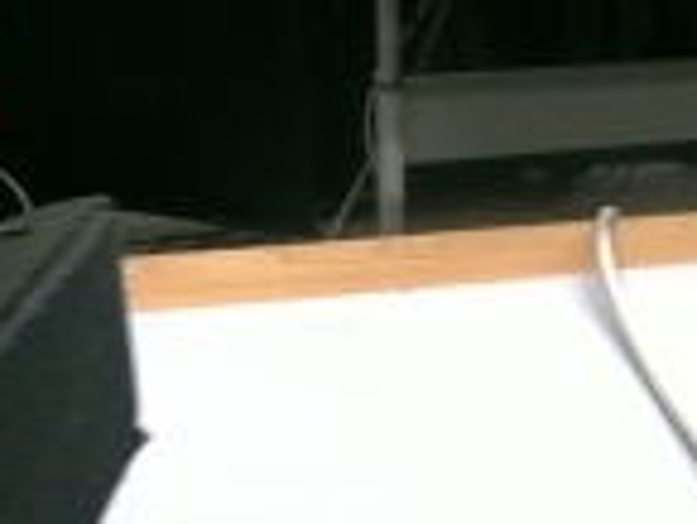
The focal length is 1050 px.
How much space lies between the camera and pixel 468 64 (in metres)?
2.35

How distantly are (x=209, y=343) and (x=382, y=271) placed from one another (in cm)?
10.2

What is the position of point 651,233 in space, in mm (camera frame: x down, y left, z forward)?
(-15, -154, 520)

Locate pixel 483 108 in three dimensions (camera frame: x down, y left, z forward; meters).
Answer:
(-0.282, -0.252, 1.928)

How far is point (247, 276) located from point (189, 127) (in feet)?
5.29

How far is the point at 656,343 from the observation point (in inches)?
15.98

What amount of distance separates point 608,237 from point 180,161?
1692 millimetres

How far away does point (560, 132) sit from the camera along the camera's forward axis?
1969 mm

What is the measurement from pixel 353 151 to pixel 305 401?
5.857 ft

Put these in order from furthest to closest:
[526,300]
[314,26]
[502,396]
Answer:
1. [314,26]
2. [526,300]
3. [502,396]

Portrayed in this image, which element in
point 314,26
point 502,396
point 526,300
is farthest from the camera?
point 314,26

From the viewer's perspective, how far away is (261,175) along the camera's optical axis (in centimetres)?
209.0

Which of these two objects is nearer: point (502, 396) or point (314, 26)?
point (502, 396)

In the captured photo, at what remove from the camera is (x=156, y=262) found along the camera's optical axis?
0.51 m

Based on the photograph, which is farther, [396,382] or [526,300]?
[526,300]

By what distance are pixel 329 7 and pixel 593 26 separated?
25.58 inches

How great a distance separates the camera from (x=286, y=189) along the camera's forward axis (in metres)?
2.10

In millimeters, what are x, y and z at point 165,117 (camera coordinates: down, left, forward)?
(-275, 345, 2055)

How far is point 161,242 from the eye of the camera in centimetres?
214.7

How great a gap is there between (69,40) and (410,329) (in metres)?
1.73

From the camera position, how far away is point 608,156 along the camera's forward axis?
2.42 m

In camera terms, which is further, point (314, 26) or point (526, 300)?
point (314, 26)

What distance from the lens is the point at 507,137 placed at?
195.7 cm
